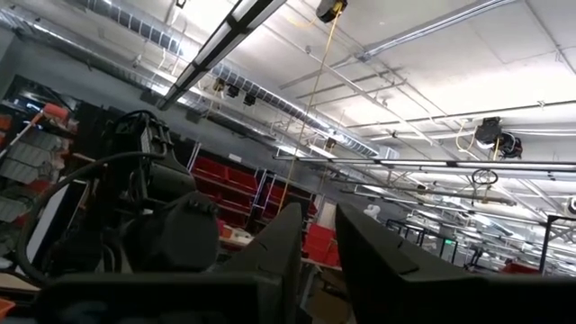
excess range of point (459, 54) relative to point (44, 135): 1.8 feet
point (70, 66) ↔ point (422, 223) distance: 20.5 feet
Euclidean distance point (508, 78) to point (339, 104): 6.7 feet
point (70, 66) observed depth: 13.6 feet
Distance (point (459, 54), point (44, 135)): 11.6 feet
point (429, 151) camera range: 15.7 feet
